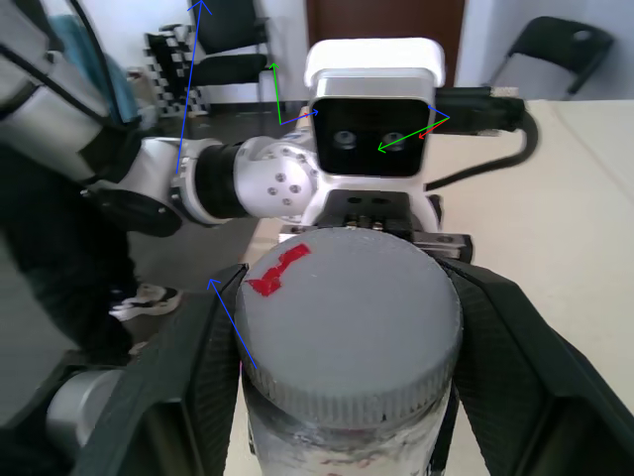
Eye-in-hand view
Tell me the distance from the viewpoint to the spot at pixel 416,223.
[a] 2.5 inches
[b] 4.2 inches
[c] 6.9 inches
[c] 6.9 inches
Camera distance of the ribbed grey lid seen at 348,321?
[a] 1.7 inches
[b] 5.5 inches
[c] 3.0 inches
[c] 3.0 inches
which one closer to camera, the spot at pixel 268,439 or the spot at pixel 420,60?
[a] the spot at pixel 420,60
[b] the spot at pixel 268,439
[b] the spot at pixel 268,439
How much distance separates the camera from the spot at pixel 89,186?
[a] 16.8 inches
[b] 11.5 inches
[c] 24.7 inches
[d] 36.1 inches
[b] 11.5 inches
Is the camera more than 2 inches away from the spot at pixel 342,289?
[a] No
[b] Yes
[b] Yes
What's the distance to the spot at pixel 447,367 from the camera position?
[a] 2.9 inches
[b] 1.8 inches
[a] 2.9 inches
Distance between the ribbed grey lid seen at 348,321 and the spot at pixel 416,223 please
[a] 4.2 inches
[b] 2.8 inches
[a] 4.2 inches
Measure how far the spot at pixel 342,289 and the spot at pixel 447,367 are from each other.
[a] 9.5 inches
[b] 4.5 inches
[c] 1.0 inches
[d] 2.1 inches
[c] 1.0 inches
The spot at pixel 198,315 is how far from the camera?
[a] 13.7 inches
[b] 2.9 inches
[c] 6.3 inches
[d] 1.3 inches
[b] 2.9 inches
